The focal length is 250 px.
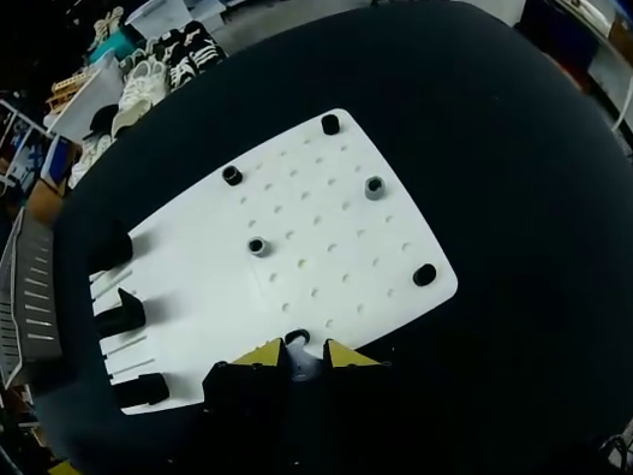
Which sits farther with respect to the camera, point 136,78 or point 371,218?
point 136,78

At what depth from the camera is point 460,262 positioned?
143 millimetres

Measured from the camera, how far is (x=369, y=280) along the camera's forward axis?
5.64 inches

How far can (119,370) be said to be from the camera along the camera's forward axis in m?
0.15

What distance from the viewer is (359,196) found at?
158mm

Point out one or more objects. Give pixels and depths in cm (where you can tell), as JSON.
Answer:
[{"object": "small pale earbud", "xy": [302, 363]}, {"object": "white board", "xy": [311, 220], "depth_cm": 15.9}]

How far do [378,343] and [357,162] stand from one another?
4.59 inches

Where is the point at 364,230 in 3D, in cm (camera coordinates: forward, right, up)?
(15.2, 2.9, 0.4)

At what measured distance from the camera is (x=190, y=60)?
0.57 metres

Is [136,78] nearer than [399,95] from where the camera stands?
No

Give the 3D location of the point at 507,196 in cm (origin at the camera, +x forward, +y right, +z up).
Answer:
(14.8, 14.2, 3.1)

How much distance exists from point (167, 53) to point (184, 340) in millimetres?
1075

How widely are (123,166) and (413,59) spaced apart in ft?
1.14

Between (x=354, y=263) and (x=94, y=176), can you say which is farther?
(x=94, y=176)

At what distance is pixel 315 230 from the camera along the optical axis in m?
0.16

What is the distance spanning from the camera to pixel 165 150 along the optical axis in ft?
0.72

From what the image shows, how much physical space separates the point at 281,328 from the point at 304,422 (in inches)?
2.30

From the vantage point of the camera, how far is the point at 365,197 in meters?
0.16
